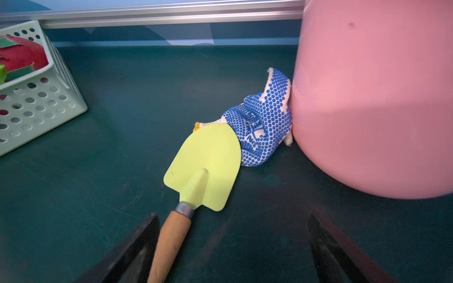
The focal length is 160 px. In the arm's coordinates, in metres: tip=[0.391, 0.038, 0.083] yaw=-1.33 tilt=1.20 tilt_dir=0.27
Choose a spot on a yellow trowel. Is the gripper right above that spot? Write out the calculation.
Yellow trowel: pixel (202, 172)
Going straight down, the gripper lands at: (236, 248)
Gap right in the image ≈ -0.037 m
Gap up in the image ≈ 0.066 m
Image right, in the arm's axes = (cos(yaw), sin(yaw)) = (cos(-1.33), sin(-1.33)) = (0.238, -0.971)
Image up, in the arm's axes = (-sin(yaw), cos(yaw)) = (0.971, 0.238)
Move = gap right · image right + gap up · image up = -0.037 · (0.238, -0.971) + 0.066 · (0.971, 0.238) = (0.055, 0.052) m
New position = tip + move = (0.391, 0.038) + (0.055, 0.052) = (0.446, 0.090) m
Distance to move = √(0.055² + 0.052²) = 0.076 m
Lined up (within 0.02 m)? 0.076 ≥ 0.02, so no
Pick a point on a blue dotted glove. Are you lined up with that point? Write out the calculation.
Blue dotted glove: pixel (258, 120)
Going straight down, the gripper lands at: (236, 248)
Gap right in the image ≈ 0.032 m
Gap up in the image ≈ 0.121 m
Image right, in the arm's axes = (cos(yaw), sin(yaw)) = (cos(-1.33), sin(-1.33)) = (0.238, -0.971)
Image up, in the arm's axes = (-sin(yaw), cos(yaw)) = (0.971, 0.238)
Move = gap right · image right + gap up · image up = 0.032 · (0.238, -0.971) + 0.121 · (0.971, 0.238) = (0.125, -0.002) m
New position = tip + move = (0.391, 0.038) + (0.125, -0.002) = (0.516, 0.036) m
Distance to move = √(0.125² + (-0.002)²) = 0.125 m
Lined up (within 0.02 m)? 0.125 ≥ 0.02, so no
